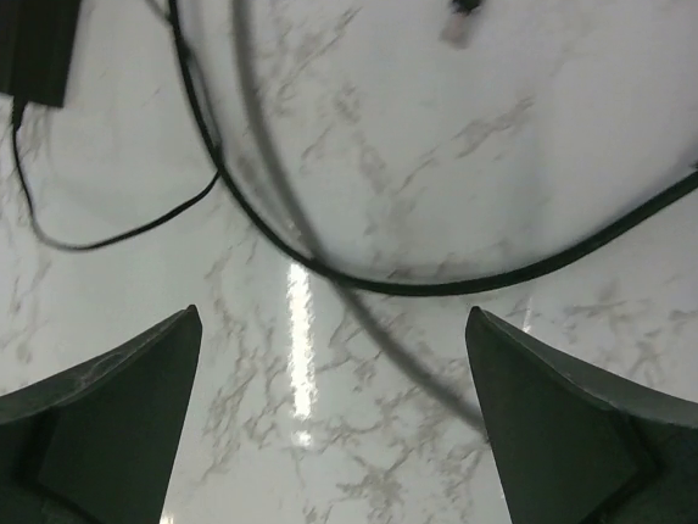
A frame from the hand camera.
When the point at (392, 204) and the point at (71, 183) are compared by camera distance, the farther is the point at (71, 183).
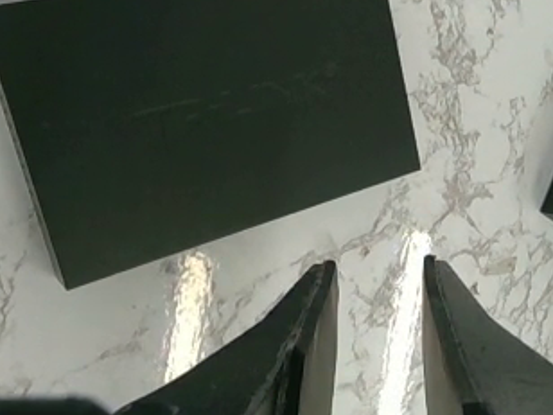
When the point at (313, 209) and the point at (60, 166) are compared by camera distance, the farther is the point at (313, 209).
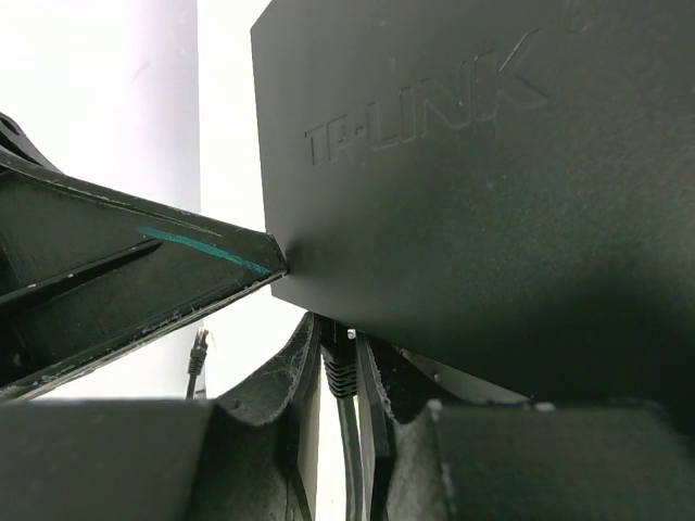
When the point at (373, 28) and the point at (239, 182) are compared by camera distance, the farther is the point at (239, 182).
